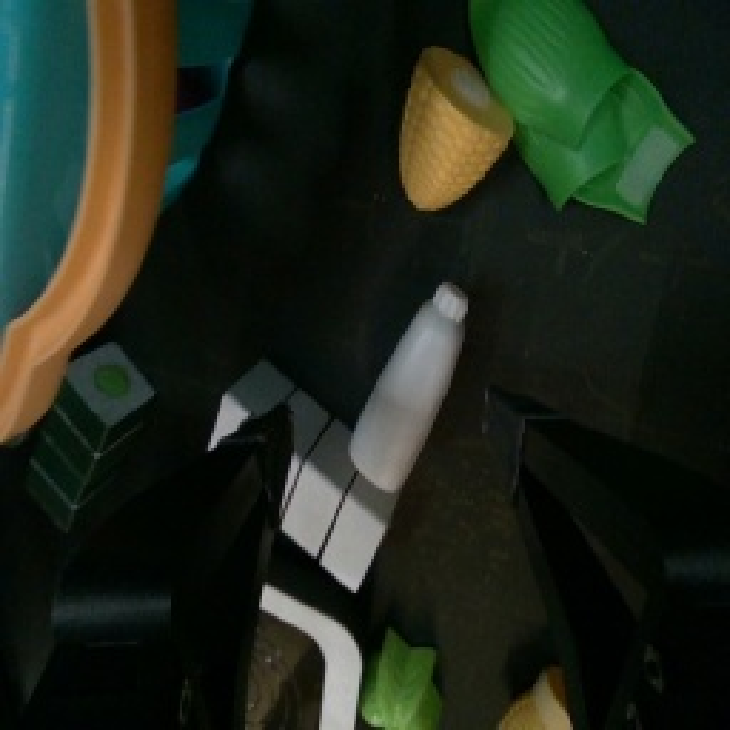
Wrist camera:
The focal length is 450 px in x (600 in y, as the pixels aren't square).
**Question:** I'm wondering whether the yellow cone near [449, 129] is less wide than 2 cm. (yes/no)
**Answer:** no

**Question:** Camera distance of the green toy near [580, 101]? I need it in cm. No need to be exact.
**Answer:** approx. 15 cm

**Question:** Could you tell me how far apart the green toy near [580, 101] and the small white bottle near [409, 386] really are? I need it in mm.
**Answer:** approx. 95 mm

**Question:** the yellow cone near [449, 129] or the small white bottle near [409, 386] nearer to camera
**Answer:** the yellow cone

